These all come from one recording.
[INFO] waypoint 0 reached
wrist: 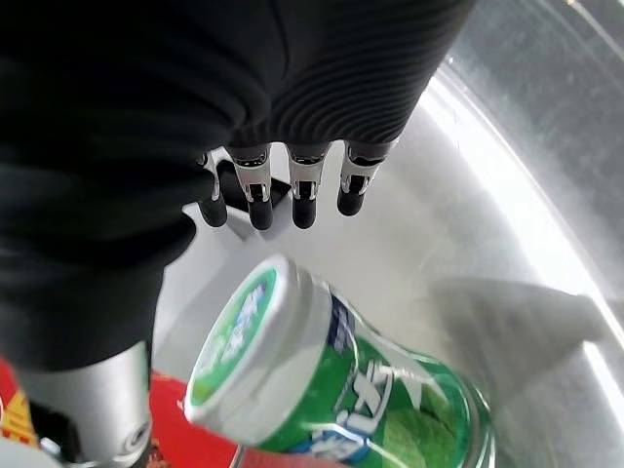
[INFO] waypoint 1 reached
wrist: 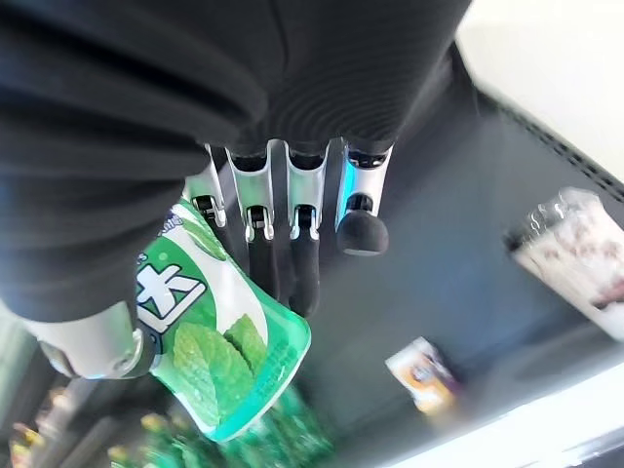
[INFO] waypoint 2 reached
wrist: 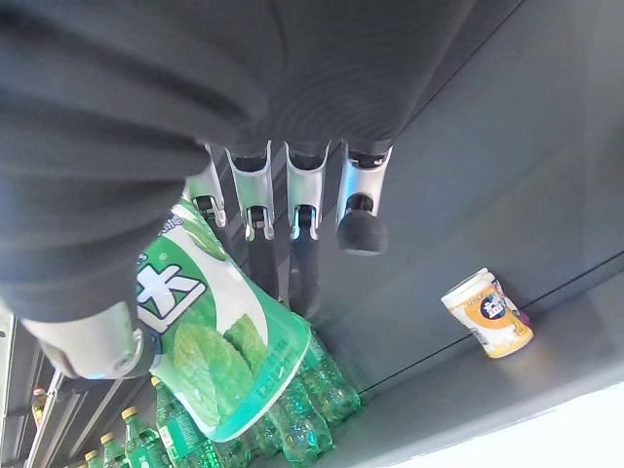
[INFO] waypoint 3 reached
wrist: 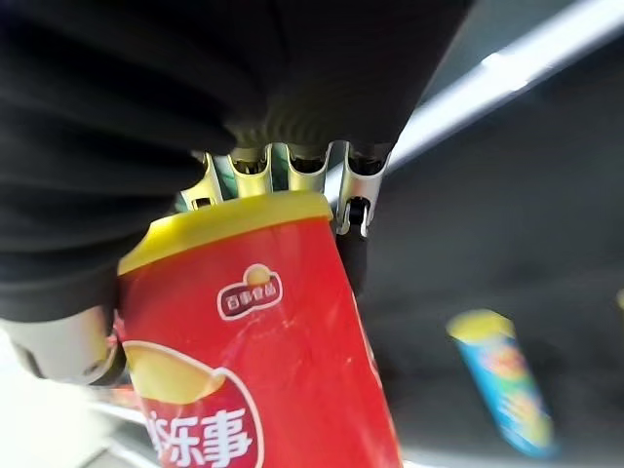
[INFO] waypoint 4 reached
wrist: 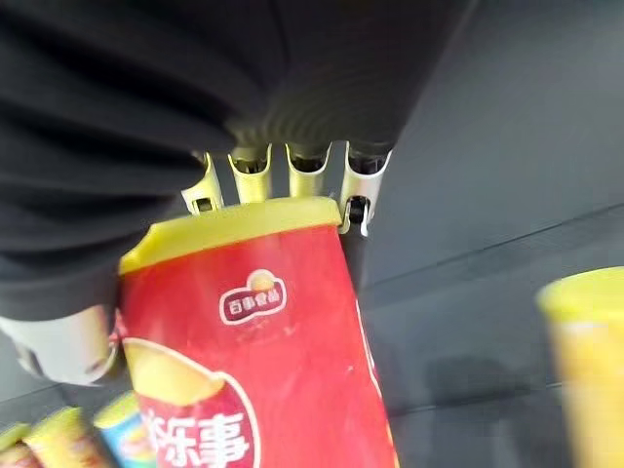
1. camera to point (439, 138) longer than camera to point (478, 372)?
No.
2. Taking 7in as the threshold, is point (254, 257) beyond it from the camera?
No.
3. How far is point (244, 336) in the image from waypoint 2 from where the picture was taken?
4.4in.
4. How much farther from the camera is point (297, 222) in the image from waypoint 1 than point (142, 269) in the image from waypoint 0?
4.2in.
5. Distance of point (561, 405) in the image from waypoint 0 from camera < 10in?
Yes.
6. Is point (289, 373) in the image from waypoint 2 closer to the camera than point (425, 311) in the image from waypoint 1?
Yes.
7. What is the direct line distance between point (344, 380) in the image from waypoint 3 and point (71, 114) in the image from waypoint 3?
4.0in.
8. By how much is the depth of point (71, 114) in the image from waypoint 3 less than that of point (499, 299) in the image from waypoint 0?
6.3in.
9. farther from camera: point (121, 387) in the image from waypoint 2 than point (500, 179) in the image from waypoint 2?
Yes.
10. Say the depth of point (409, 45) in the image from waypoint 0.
2.5in.
